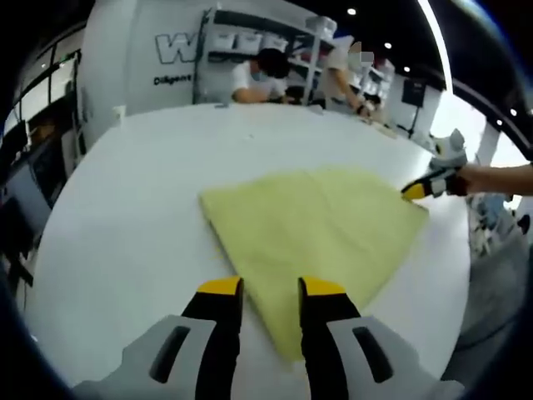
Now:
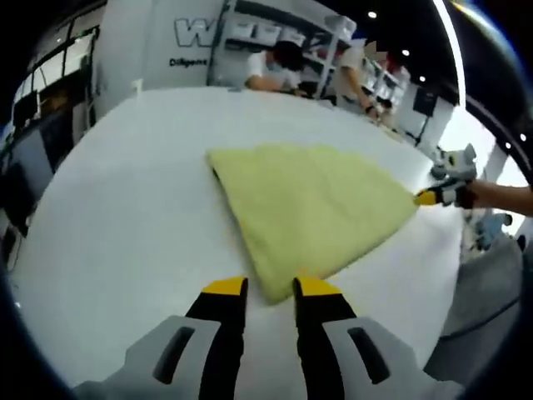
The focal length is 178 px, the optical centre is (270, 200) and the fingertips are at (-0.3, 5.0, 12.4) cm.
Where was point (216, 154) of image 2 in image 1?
[209, 198]
